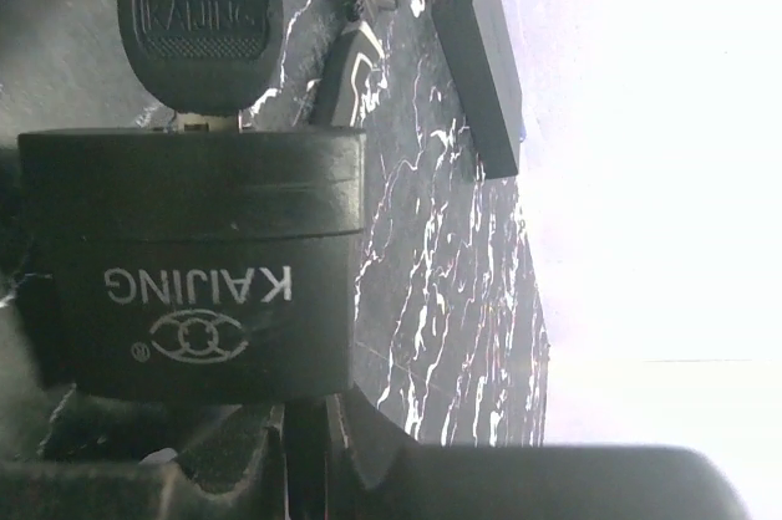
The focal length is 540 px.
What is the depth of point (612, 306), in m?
0.670
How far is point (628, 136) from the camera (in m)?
0.515
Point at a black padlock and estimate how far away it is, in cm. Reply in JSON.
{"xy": [198, 227], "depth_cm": 8.6}
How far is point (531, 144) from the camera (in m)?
0.556
